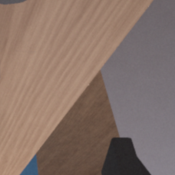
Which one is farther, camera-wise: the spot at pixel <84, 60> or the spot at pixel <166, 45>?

the spot at pixel <166, 45>

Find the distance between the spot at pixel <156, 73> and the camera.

69.2 cm

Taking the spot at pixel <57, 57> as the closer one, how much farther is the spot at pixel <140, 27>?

55.1 cm

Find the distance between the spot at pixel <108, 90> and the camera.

85.0 cm

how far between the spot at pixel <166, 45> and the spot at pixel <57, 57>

50.3 cm

